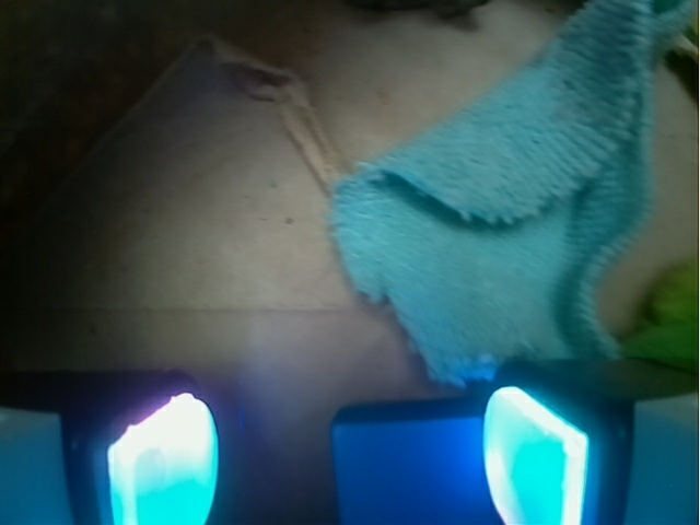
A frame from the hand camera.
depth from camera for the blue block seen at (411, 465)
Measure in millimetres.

85

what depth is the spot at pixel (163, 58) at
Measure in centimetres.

11.1

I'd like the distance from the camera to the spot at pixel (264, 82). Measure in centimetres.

11.1

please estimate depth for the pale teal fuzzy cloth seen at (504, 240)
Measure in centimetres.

9.4

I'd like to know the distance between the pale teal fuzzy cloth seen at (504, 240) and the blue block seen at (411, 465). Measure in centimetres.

6.1

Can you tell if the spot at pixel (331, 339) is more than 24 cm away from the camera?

nope

